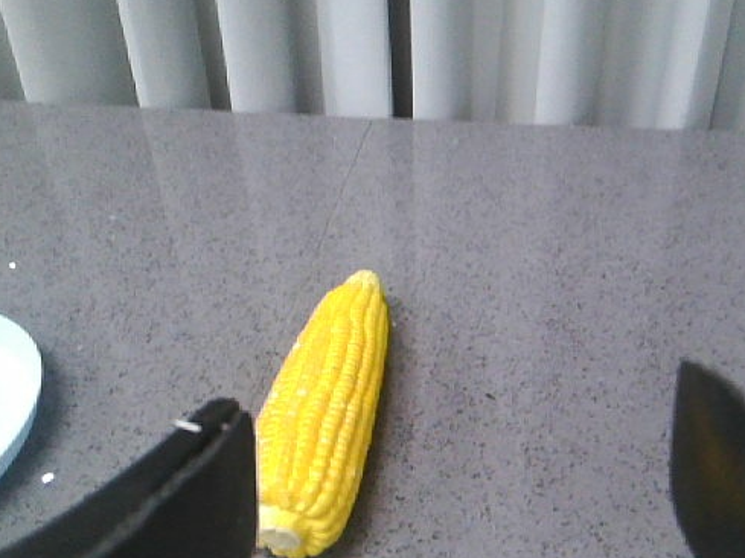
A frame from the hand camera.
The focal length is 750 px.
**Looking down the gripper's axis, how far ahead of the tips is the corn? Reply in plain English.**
183 millimeters along the approach axis.

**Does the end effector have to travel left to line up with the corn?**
Yes

